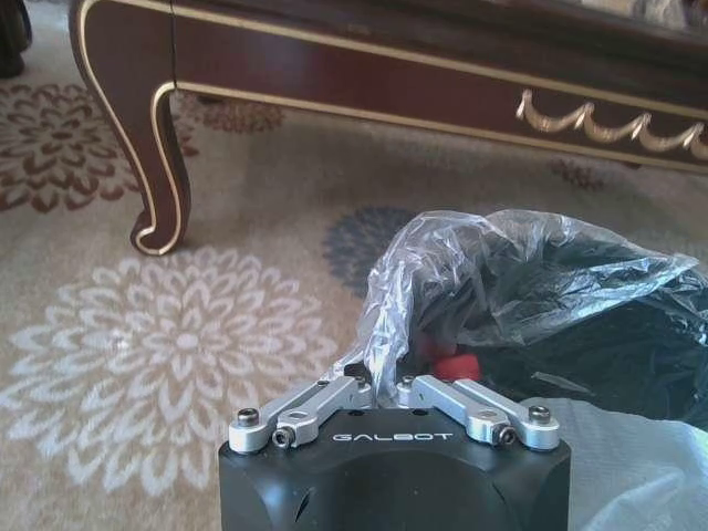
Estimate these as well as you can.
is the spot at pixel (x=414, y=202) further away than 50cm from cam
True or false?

True.

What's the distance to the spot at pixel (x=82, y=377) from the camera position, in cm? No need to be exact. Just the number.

57

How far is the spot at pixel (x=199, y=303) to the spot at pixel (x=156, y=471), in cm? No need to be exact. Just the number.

27

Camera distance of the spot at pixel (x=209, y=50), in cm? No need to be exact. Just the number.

55

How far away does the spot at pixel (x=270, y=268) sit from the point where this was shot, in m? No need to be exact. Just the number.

0.80

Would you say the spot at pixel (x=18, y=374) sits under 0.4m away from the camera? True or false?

False.

